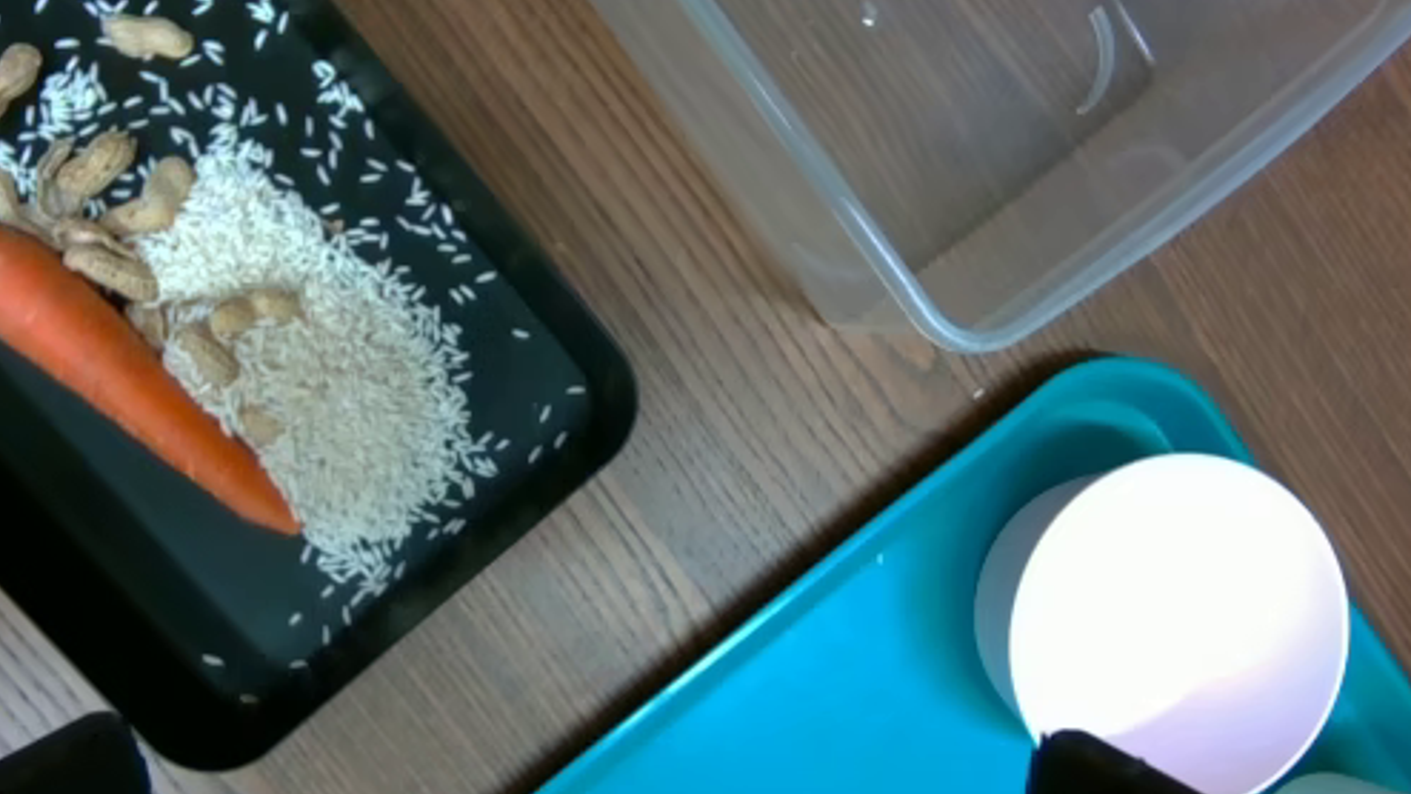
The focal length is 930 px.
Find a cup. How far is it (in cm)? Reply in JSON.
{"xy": [1161, 604], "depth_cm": 33.3}
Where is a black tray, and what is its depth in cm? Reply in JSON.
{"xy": [44, 489], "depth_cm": 30.6}
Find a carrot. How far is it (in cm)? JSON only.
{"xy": [29, 298], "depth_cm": 27.9}
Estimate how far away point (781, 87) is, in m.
0.326
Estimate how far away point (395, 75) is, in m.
0.312
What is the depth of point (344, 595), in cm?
31.7
